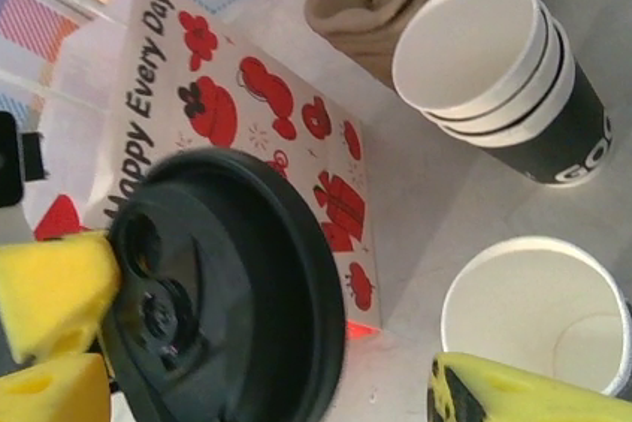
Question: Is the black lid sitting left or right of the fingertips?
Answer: left

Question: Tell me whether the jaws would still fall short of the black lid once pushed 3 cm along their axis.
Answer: yes

